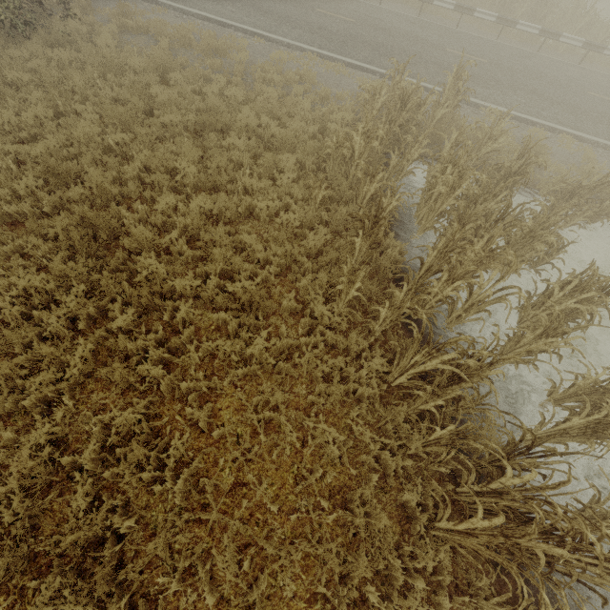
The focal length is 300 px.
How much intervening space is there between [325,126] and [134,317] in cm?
742

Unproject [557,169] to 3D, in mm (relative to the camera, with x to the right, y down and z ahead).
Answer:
(7652, -4123, 9258)

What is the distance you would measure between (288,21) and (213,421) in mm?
15265

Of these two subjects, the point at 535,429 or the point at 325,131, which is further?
the point at 325,131

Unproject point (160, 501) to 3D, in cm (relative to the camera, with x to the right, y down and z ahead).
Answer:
(-189, 258, 400)

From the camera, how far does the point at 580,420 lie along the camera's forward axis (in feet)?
13.6

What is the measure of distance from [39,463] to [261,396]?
2793 mm

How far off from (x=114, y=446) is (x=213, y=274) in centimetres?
306

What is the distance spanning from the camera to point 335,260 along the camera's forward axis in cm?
603

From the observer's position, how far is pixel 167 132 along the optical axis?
7.99 metres

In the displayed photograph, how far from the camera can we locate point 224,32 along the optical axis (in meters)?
11.5

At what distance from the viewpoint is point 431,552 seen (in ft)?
12.0

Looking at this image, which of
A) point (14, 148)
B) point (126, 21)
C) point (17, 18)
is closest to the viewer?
point (14, 148)

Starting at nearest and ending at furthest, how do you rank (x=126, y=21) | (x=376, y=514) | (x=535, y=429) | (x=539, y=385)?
(x=376, y=514), (x=535, y=429), (x=539, y=385), (x=126, y=21)

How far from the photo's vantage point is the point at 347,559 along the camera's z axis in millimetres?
3895

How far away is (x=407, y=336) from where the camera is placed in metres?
5.80

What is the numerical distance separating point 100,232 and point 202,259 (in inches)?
74.8

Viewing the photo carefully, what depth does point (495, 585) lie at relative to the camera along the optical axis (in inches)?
157

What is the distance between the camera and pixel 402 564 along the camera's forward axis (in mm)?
3965

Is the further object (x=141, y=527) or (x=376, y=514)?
(x=376, y=514)

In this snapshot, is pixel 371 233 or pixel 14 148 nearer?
pixel 371 233

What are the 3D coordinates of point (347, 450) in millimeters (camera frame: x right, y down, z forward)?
(642, 2199, 4613)

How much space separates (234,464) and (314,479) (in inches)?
42.8
